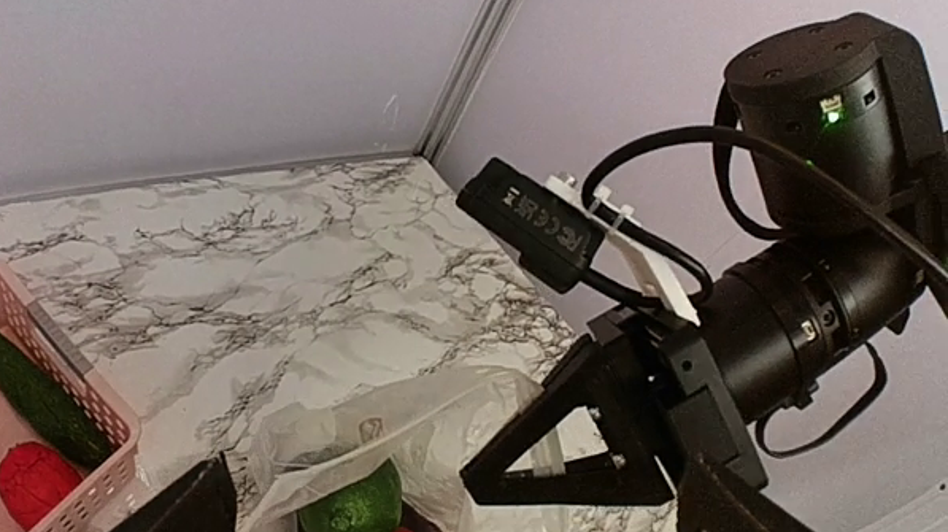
Prompt: For alignment with the green lime, would you move the gripper left or right?
Response: left

Prompt: How far apart sideways are the gripper tips and the green cucumber, and in what direction?
Response: left 31.9 cm

Prompt: How deep is the green lime relative to the fingertips, in the gripper's pointing direction?
Response: 11.1 cm

Prompt: In the end effector frame, what up/down move lines me up with the green lime?
Response: down 17.2 cm

Prompt: By how much should the gripper move forward to bring its tips level with the green cucumber?
Response: 16.6 cm

